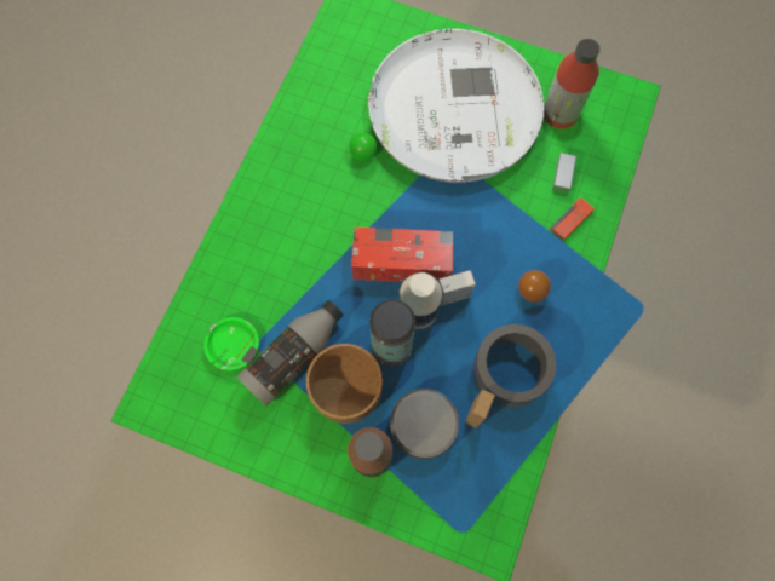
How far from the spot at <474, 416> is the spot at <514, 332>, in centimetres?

13 cm

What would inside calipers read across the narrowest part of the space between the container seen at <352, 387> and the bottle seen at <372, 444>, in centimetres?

2 cm

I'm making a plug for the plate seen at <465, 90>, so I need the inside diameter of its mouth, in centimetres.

25 cm

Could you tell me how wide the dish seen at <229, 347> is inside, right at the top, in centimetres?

6 cm

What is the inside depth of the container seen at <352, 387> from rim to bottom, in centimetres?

5 cm

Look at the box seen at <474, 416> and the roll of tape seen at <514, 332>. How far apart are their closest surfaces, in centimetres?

1 cm

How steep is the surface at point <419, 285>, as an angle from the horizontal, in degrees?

0 degrees

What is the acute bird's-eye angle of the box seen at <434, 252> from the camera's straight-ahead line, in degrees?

87 degrees

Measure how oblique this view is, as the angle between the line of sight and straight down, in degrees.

18 degrees

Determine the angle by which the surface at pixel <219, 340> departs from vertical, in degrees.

89 degrees

